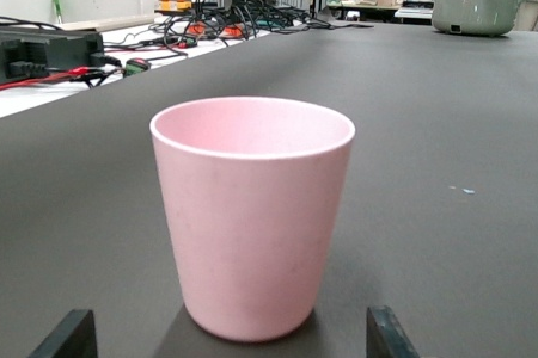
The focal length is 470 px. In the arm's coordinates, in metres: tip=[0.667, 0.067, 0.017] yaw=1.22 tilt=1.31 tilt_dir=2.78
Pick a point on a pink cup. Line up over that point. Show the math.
Pink cup: pixel (252, 168)
Spot straight below the gripper: (234, 339)
Gap right in the picture ≈ 0.007 m
Gap up in the picture ≈ 0.001 m
Picture right, in the arm's axes = (cos(yaw), sin(yaw)) = (cos(1.22), sin(1.22)) = (0.344, 0.939)
Picture up, in the arm's axes = (-sin(yaw), cos(yaw)) = (-0.939, 0.344)
Move = gap right × picture right + gap up × picture up = 0.007 × (0.344, 0.939) + 0.001 × (-0.939, 0.344) = (0.001, 0.007) m
New position = tip + move = (0.667, 0.067) + (0.001, 0.007) = (0.668, 0.074) m
Distance to move = √(0.001² + 0.007²) = 0.007 m
Already lined up (within 0.02 m)? 0.007 < 0.02, so yes
